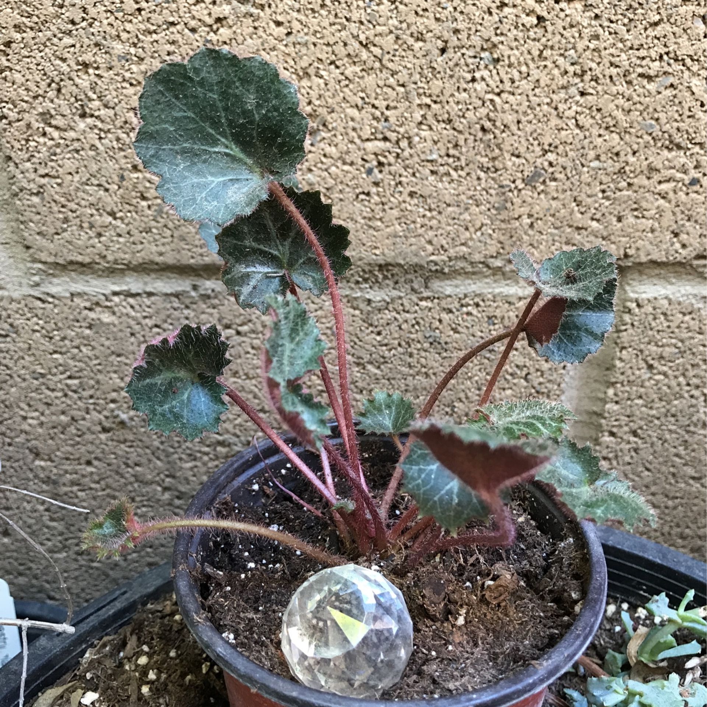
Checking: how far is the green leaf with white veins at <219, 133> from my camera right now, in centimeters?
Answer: About 27.6 centimeters.
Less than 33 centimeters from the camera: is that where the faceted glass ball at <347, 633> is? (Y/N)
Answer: Y.
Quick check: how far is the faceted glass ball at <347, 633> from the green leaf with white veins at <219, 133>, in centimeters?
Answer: About 14.0 centimeters.
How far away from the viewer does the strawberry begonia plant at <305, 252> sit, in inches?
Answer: About 11.7 inches.
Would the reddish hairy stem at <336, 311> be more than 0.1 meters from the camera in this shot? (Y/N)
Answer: Y.
